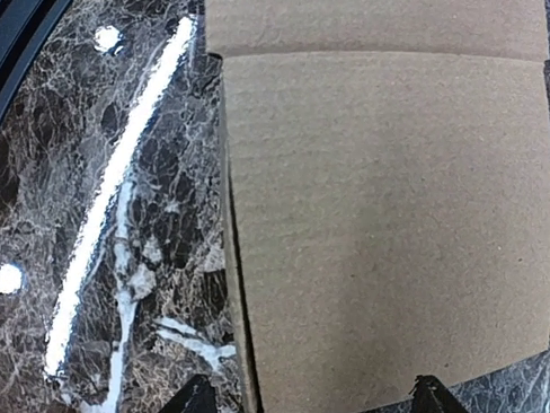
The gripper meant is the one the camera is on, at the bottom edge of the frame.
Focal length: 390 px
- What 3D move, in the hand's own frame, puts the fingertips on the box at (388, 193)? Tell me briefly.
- Head 1.9cm right, 4.4cm up and 3.2cm forward.
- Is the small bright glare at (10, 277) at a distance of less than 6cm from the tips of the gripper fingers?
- no
